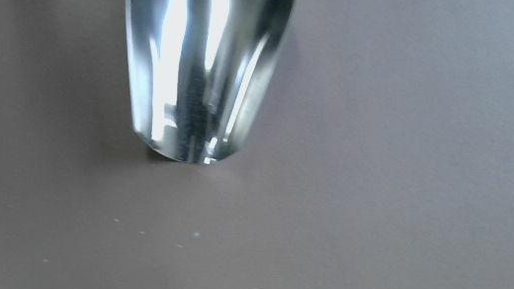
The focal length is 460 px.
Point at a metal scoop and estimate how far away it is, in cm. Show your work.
Pixel: (197, 10)
Endpoints: (129, 67), (274, 67)
Size in pixels = 274 - 129 = 145 px
Physical size ≈ 8.7 cm
Depth = focal length · physical size / size in pixels = 460 · 8.7 / 145 = 27.6 cm
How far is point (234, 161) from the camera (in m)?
0.299
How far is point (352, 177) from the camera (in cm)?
29.5
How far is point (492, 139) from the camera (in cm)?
29.0
